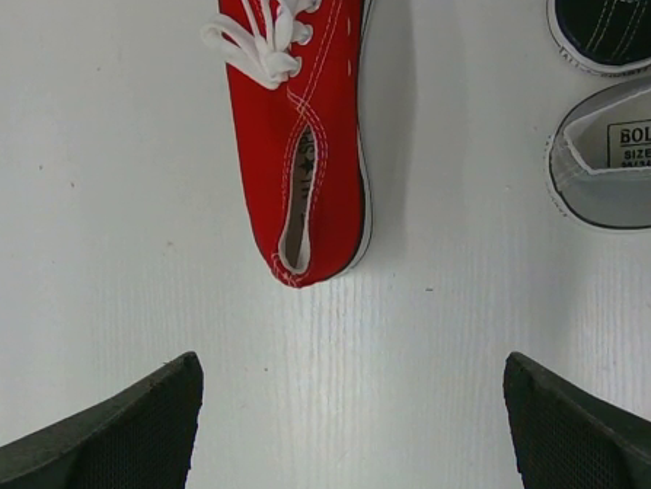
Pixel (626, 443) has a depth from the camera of 0.081 m.
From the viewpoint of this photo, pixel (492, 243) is 0.290 m away.
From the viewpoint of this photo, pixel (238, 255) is 0.342 m away.
